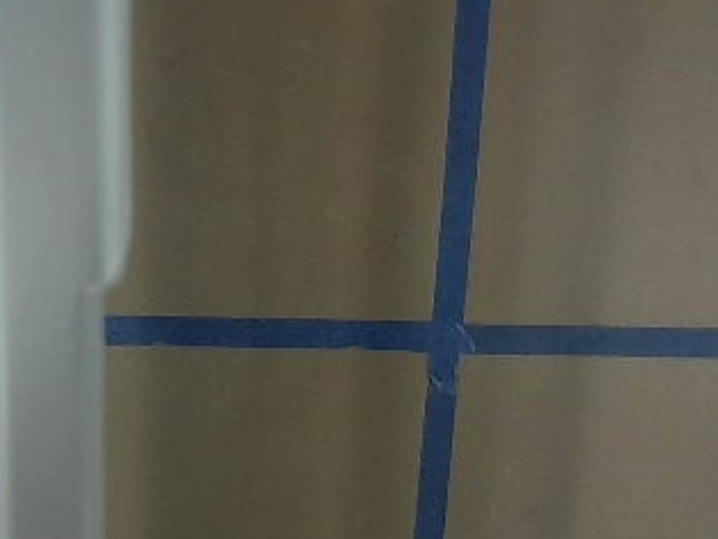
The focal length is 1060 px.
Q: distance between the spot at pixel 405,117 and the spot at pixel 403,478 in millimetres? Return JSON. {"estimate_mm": 119}
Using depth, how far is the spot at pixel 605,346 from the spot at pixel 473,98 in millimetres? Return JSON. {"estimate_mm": 91}
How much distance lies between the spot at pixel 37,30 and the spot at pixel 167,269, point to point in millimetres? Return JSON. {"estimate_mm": 80}
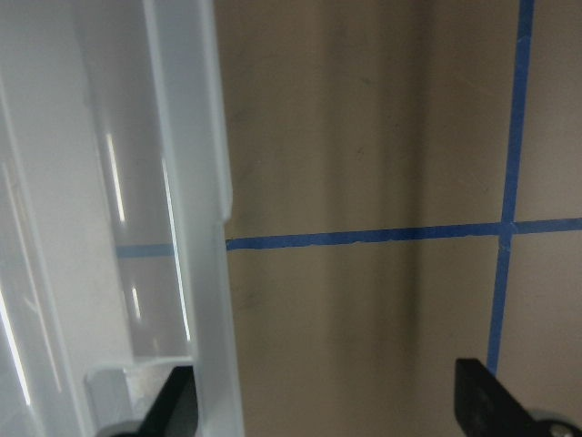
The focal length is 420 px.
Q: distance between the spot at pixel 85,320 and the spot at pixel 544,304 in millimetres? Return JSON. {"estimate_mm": 373}
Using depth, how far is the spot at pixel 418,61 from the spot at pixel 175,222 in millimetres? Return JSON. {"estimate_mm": 208}
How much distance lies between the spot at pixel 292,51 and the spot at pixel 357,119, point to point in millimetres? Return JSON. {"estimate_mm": 65}
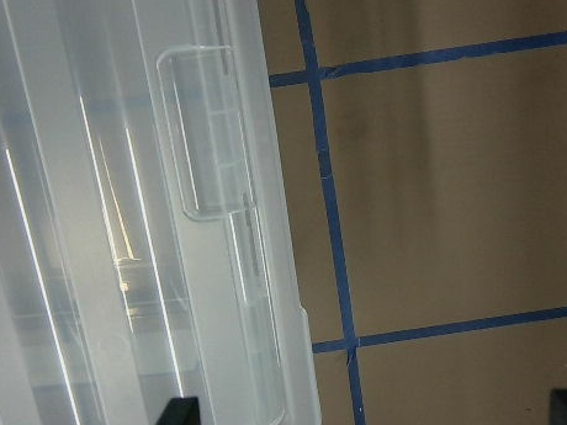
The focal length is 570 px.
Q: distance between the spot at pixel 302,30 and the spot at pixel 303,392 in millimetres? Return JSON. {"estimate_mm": 271}
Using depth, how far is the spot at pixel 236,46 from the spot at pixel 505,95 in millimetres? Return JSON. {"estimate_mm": 253}
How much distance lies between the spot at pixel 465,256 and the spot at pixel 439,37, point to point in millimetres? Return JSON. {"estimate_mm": 187}
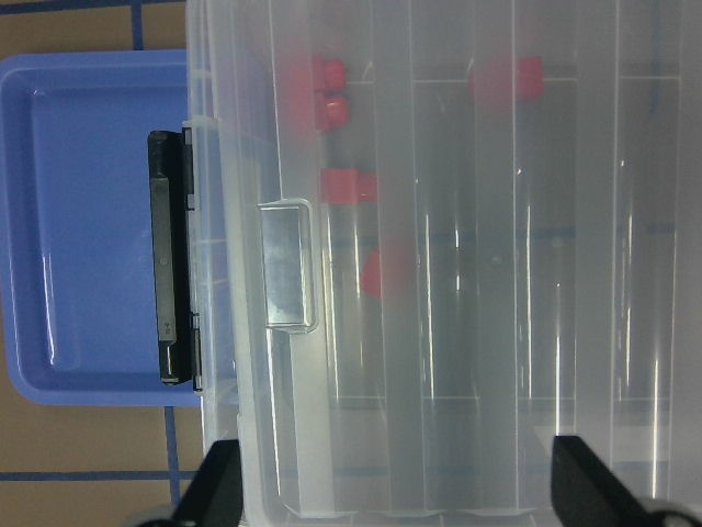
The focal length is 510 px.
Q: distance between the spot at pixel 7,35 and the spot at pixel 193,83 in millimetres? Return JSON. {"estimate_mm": 310}
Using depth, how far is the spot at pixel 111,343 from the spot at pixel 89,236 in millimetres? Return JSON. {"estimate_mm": 108}
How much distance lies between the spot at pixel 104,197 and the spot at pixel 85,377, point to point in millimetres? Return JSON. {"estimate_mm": 182}
